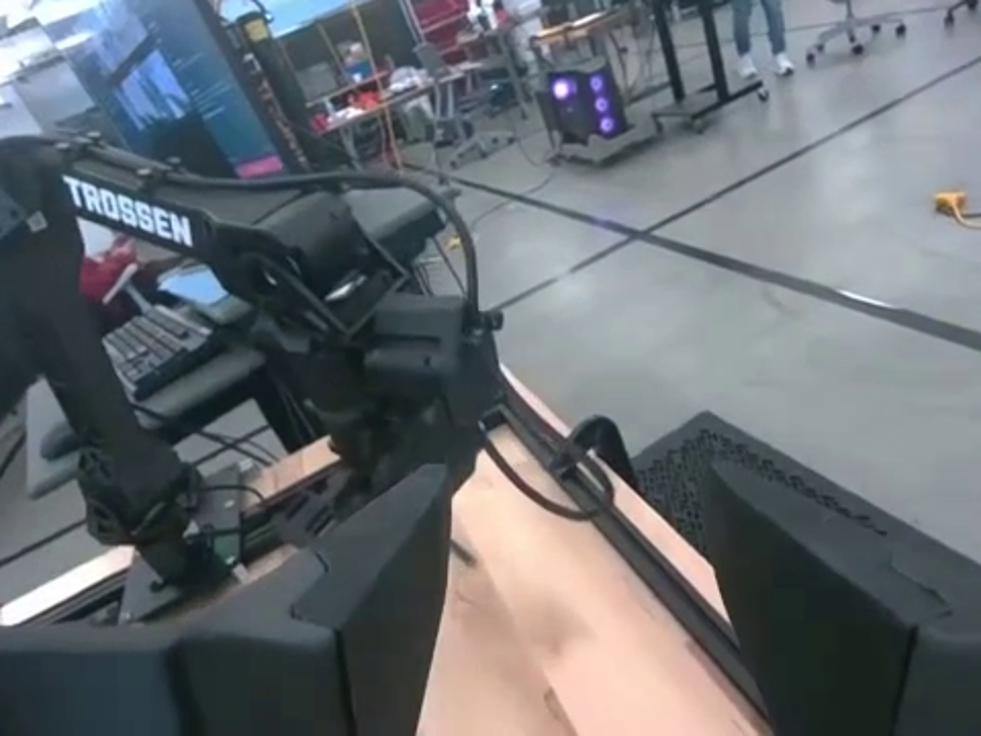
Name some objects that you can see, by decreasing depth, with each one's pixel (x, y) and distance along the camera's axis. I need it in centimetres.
- gray office chair: [448, 121]; 568.9 cm
- yellow power connector: [947, 201]; 256.1 cm
- large monitor: [164, 74]; 94.1 cm

